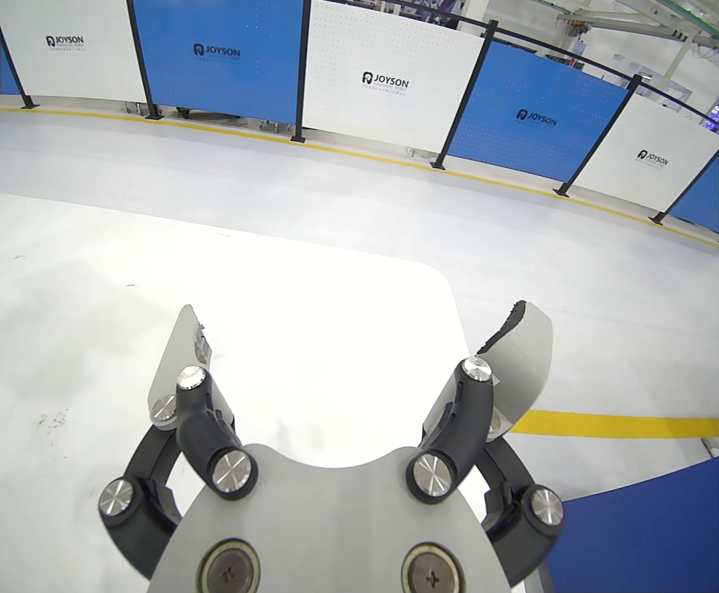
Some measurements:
Looking through the camera, the blue panel located at (217, 50) is about 204 centimeters away.
In this image, the depth of the white panel located at (388, 77) is roughly 212 centimeters.
The spot at pixel (146, 54) appears at a camera distance of 205 centimeters.
